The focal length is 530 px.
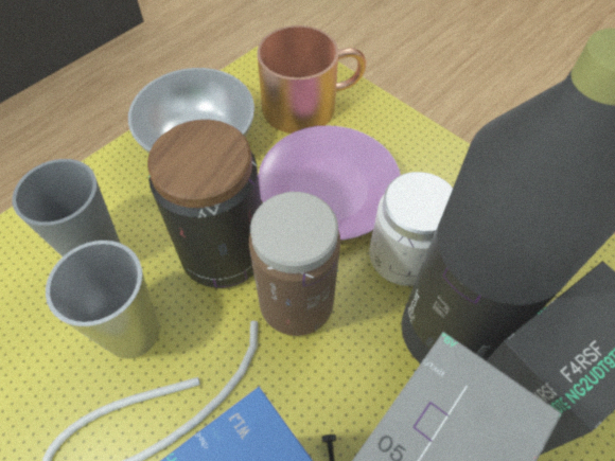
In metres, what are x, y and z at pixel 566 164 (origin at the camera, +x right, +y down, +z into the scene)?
(0.119, -0.030, 0.245)

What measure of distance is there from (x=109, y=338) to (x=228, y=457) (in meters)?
0.17

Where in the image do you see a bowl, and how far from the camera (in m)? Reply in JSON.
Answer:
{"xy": [189, 103], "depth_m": 0.614}

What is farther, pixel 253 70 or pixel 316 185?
pixel 253 70

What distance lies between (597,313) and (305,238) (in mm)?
189

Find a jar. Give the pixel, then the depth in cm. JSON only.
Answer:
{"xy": [295, 261], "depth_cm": 36.6}

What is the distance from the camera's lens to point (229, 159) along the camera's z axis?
0.40 m

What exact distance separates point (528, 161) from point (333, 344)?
0.892 feet

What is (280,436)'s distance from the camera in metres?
0.29

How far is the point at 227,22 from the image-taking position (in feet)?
5.74

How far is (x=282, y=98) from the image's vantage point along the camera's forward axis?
564mm

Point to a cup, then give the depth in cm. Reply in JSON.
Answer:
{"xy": [60, 199], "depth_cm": 47.1}

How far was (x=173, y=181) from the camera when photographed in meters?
0.39

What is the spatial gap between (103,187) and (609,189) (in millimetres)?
482

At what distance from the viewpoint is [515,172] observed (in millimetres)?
260

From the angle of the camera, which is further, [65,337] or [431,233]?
[65,337]

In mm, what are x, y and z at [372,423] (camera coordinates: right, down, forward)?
(54, 159, 440)

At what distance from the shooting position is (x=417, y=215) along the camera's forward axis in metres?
0.43

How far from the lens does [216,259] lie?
0.45m

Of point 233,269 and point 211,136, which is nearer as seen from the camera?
point 211,136
